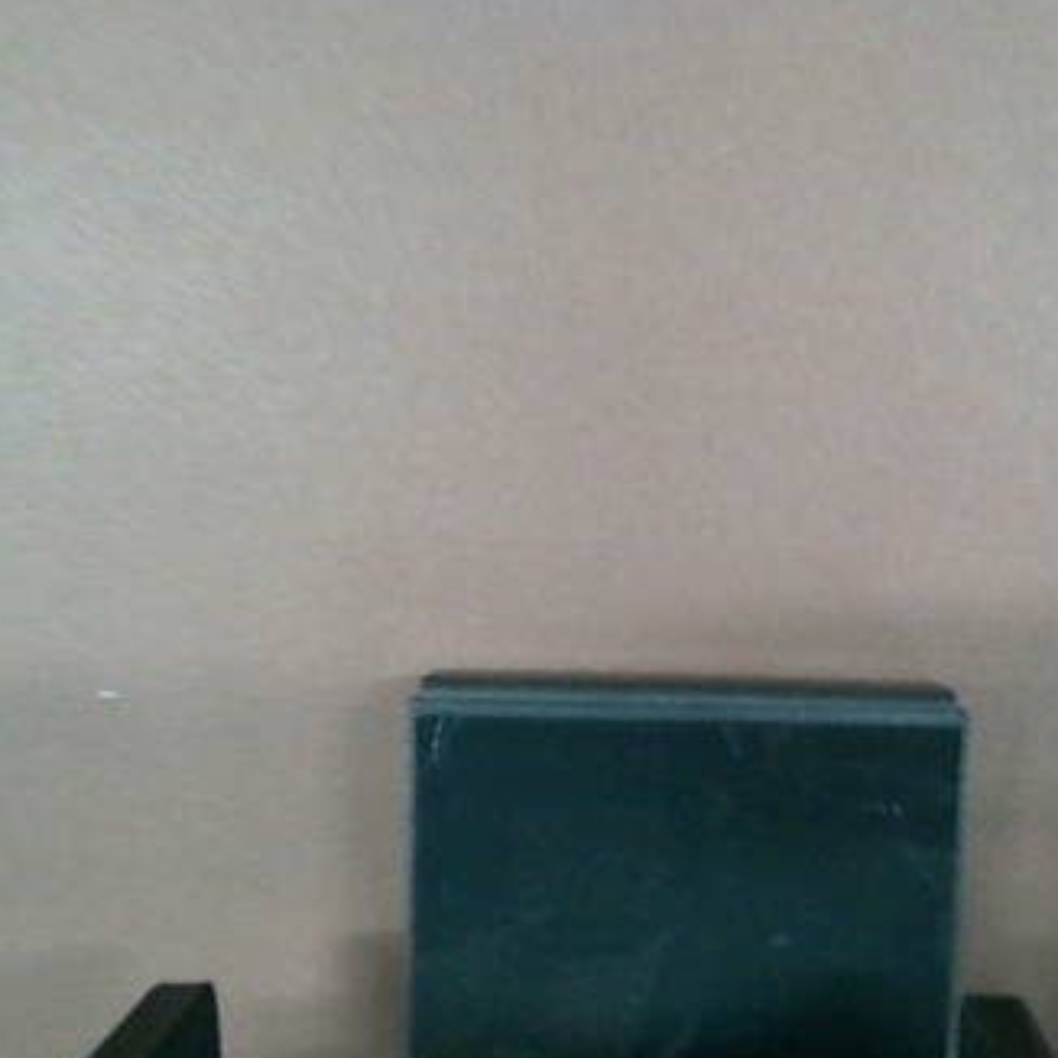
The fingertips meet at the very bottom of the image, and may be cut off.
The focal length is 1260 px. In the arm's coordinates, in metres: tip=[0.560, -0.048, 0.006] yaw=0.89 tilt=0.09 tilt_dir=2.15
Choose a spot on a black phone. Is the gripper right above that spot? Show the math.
Black phone: at (683, 988)
Spot straight below the gripper: (600, 1023)
Offset right in the picture ~ 0.011 m
Offset up in the picture ~ 0.005 m
Picture right, in the arm's axes = (cos(yaw), sin(yaw)) = (cos(0.89), sin(0.89)) = (0.629, 0.777)
Picture up, in the arm's axes = (-sin(yaw), cos(yaw)) = (-0.777, 0.629)
Move = offset right * picture right + offset up * picture up = 0.011 * (0.629, 0.777) + 0.005 * (-0.777, 0.629) = (0.003, 0.012) m
Goal = tip + move = (0.560, -0.048) + (0.003, 0.012) = (0.563, -0.036) m
Distance to move = sqrt(0.003**2 + 0.012**2) = 0.012 m
Lined up (within 0.02 m)? 0.012 < 0.02, so yes
